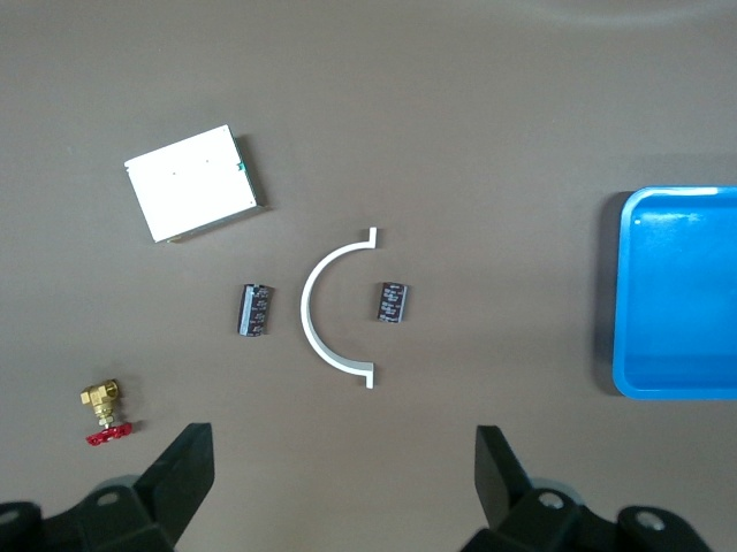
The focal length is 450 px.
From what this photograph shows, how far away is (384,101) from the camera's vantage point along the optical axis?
1.794 ft

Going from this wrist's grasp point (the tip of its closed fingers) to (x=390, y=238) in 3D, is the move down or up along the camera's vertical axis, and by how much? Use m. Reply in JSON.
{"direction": "up", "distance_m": 0.116}

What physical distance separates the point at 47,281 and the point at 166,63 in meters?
0.313

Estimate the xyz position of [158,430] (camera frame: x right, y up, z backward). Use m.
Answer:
(-0.283, -0.198, -0.586)

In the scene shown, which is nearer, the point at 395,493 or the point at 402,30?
the point at 402,30

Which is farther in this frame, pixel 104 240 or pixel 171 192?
pixel 104 240

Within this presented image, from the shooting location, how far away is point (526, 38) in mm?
540

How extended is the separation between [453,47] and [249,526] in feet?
2.213

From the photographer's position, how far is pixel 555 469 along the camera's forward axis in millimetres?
594

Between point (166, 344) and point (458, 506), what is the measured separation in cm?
44.3

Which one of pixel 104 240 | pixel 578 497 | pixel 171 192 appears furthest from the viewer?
pixel 578 497

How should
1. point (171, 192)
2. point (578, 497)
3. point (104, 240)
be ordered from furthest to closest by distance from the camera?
1. point (578, 497)
2. point (104, 240)
3. point (171, 192)

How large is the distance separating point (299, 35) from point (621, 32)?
0.392 m

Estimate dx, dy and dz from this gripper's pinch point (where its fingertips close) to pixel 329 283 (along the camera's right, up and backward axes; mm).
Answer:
(-43, 59, -403)

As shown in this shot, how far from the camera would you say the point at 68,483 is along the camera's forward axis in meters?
0.593

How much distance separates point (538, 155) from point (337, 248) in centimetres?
27.6

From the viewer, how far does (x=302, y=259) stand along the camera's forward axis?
0.565 metres

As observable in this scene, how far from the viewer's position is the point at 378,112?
0.548m

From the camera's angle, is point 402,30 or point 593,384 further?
point 593,384

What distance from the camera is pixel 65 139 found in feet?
1.798

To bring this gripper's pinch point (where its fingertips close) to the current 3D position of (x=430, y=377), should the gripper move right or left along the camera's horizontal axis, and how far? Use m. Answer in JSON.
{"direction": "right", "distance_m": 0.086}

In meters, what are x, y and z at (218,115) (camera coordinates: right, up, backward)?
(-0.190, 0.204, -0.547)

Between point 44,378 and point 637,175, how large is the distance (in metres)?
0.806

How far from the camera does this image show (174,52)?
54.0 centimetres

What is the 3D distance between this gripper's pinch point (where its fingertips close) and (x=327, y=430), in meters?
0.446

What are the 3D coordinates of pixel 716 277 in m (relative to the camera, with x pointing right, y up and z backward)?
(0.443, 0.004, -0.569)

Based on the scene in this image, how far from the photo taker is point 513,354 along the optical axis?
579 millimetres
